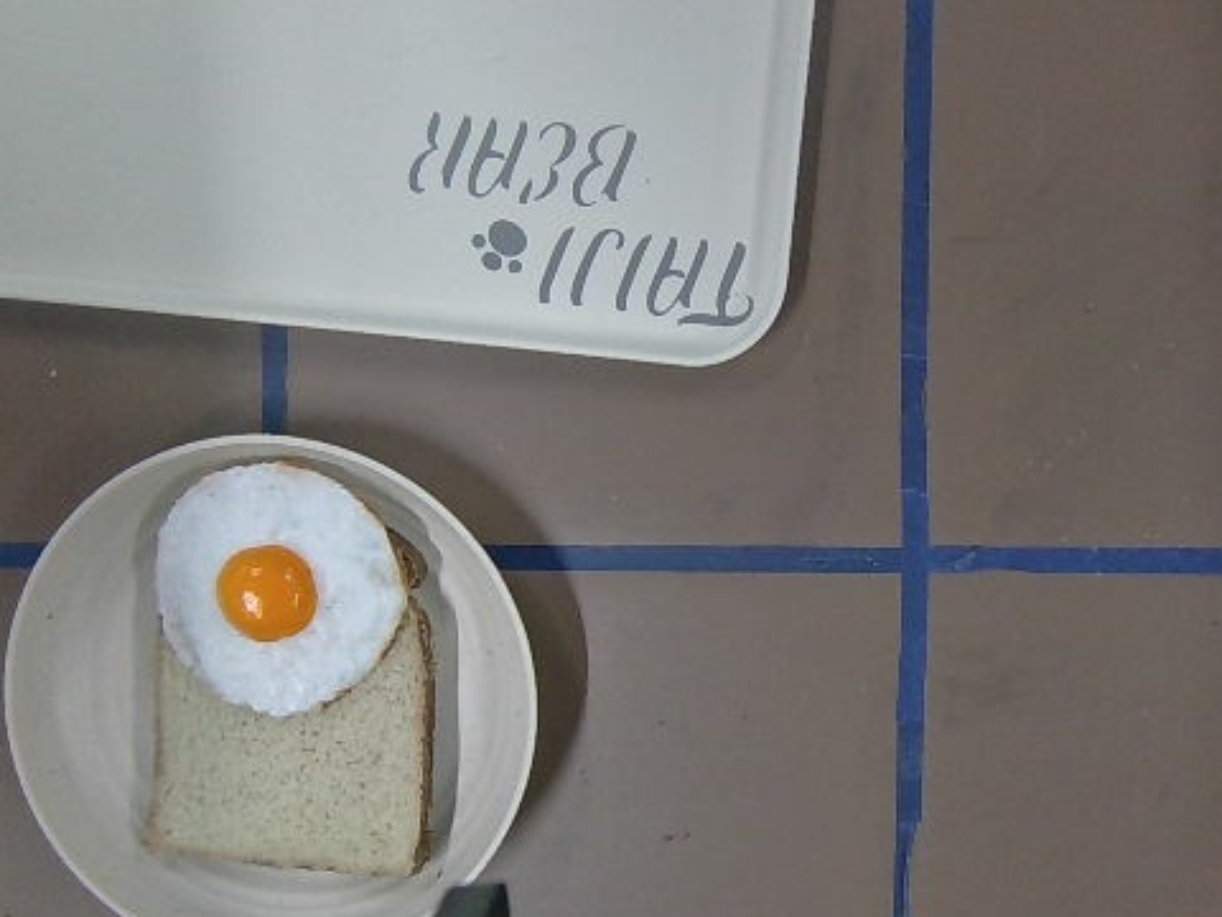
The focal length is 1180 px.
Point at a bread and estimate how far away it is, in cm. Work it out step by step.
Pixel: (322, 788)
Edge pixels: (155, 727), (430, 738)
Apparent size = √((430 - 155)² + (738 - 727)²) = 275 px
Physical size ≈ 10.5 cm
Depth = focal length × physical size / apparent size = 1180 × 10.5 / 275 = 45.1 cm
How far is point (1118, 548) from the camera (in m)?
0.445
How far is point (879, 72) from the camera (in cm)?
43.7
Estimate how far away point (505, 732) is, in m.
0.454
